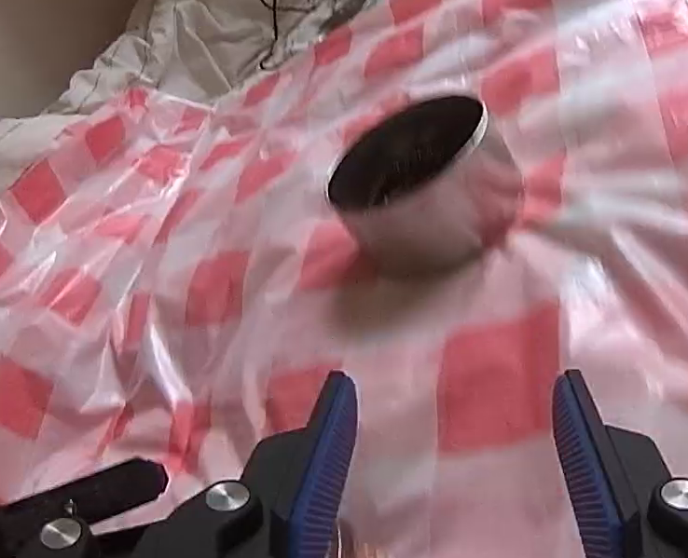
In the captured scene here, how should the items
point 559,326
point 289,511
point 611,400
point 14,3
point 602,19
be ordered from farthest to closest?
point 14,3 > point 602,19 > point 559,326 > point 611,400 > point 289,511

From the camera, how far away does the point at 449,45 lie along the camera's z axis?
414mm

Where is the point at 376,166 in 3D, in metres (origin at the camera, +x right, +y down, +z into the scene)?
(0.018, -0.065, 0.329)

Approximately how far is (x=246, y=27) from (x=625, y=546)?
88.0 centimetres

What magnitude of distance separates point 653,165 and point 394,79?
267 millimetres

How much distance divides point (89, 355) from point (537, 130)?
1.287 feet

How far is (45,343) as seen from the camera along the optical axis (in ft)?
1.427

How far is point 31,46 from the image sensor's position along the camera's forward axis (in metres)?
0.859

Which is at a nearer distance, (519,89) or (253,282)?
(519,89)

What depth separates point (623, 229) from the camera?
0.204 metres

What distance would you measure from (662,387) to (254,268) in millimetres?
282

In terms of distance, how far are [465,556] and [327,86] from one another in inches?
16.54

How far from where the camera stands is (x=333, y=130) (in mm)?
441

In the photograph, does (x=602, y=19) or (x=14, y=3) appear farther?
(x=14, y=3)

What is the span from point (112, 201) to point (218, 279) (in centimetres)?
25.0

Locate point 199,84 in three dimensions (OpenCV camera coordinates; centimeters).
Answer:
(-22.0, -27.7, 78.7)

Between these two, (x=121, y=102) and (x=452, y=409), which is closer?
(x=452, y=409)

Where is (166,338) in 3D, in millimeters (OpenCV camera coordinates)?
(-131, 44, 407)

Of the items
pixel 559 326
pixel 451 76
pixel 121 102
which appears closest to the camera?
pixel 559 326

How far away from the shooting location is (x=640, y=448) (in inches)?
3.36

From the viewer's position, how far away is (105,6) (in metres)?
0.977

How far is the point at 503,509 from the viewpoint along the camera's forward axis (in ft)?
0.580

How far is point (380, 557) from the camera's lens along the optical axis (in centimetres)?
20.3
